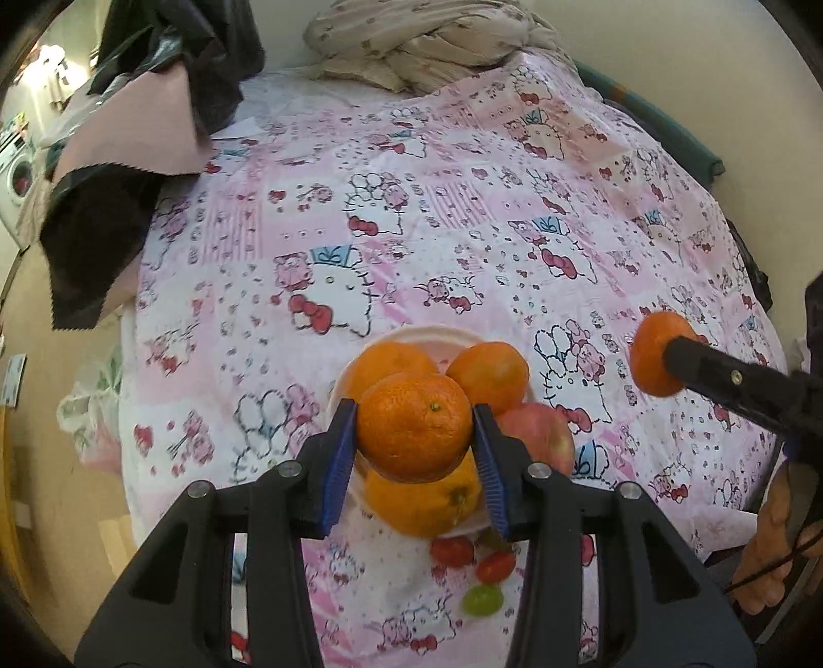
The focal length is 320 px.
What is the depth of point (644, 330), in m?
0.125
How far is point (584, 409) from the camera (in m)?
0.312
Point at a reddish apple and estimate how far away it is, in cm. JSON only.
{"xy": [538, 425], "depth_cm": 20.5}
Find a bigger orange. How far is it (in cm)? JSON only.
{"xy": [412, 418], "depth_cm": 9.9}
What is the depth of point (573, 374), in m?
0.336
